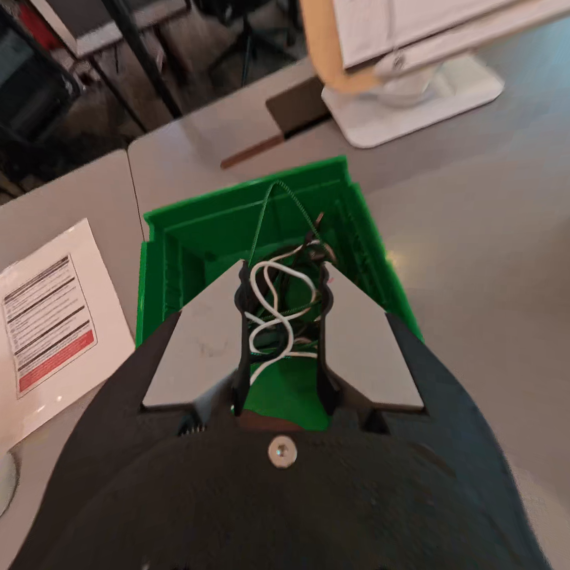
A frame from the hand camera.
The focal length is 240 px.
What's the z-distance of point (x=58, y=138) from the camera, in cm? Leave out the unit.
188.9
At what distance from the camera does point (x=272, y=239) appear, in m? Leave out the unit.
0.313
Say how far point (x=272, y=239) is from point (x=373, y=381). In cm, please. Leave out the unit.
26.3
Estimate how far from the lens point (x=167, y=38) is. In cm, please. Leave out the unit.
176.5
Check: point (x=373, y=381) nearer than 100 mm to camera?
yes
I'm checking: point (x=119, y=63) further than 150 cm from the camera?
yes
